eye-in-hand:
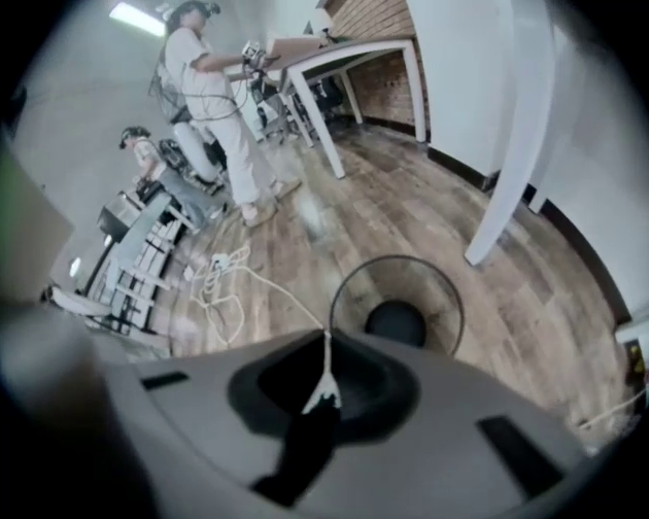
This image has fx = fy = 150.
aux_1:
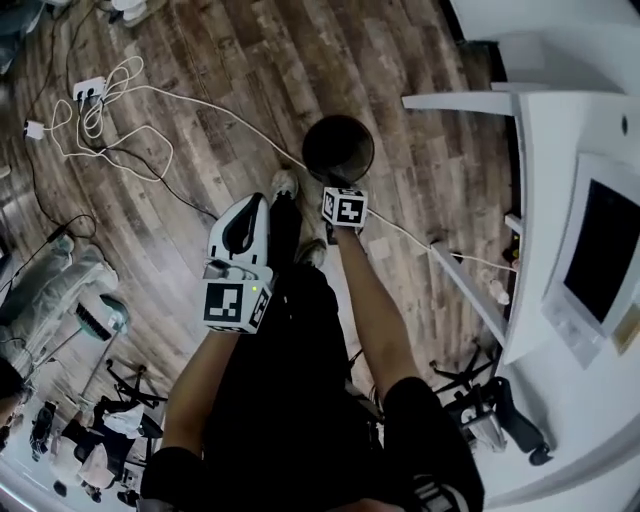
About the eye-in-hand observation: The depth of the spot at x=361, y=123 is 158.1 cm.
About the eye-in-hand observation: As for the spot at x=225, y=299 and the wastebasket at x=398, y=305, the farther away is the spot at x=225, y=299.
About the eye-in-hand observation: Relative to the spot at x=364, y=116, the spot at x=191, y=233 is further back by 77.3 cm.
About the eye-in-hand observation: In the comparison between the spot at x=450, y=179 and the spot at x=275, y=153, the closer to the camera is the spot at x=450, y=179.
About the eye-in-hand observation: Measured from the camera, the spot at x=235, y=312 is 76.8 cm away.
